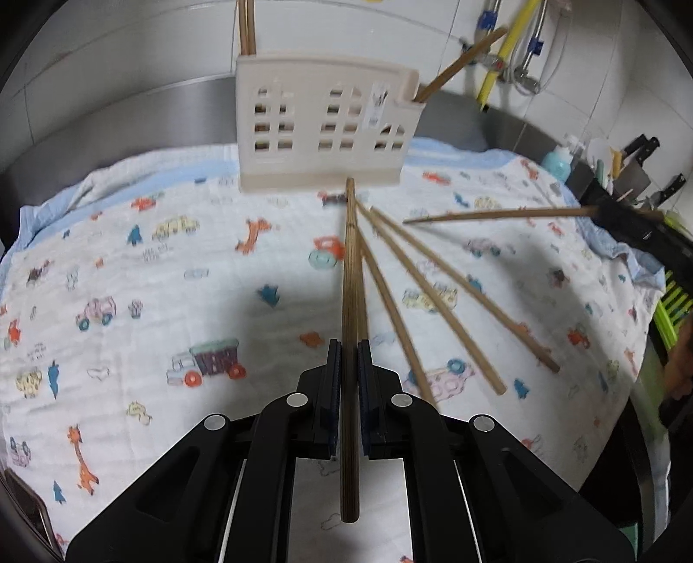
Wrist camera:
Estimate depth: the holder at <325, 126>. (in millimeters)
222 millimeters
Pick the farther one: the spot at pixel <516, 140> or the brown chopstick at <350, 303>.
The spot at pixel <516, 140>
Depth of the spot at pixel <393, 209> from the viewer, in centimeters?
27.4 centimeters
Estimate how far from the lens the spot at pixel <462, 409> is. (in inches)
6.0 inches
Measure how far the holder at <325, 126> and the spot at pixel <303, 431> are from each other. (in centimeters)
24.4 centimeters
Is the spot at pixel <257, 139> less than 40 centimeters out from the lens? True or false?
True
